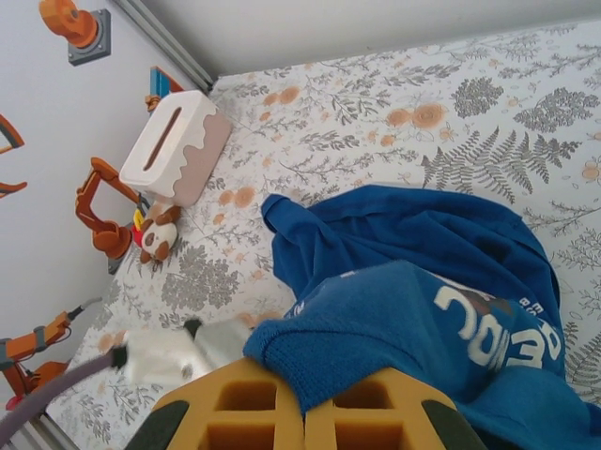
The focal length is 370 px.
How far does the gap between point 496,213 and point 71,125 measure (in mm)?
684

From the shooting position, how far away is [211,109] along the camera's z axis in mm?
637

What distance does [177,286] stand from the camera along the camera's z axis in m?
0.577

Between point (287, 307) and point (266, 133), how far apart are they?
31.4 cm

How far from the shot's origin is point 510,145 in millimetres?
406

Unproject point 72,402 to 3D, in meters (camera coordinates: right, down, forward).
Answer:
(-0.362, 0.283, 0.580)

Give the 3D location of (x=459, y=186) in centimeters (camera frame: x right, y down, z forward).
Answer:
(17.8, -4.3, 41.6)

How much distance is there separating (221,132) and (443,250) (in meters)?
0.452

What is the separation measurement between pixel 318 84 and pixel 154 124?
0.301 meters

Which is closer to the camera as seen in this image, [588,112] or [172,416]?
[172,416]

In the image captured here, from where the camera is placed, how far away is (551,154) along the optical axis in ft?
1.248

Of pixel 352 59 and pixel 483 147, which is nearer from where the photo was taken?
pixel 483 147

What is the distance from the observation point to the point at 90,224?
0.699m

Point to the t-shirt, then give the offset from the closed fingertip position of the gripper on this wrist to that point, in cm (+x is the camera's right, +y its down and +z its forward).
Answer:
(413, 244), offset (11.9, -1.3, 30.0)

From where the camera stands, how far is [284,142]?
597 millimetres

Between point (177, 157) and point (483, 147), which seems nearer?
point (483, 147)

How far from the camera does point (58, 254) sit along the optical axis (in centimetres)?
66.1

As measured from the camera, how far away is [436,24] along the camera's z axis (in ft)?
1.772
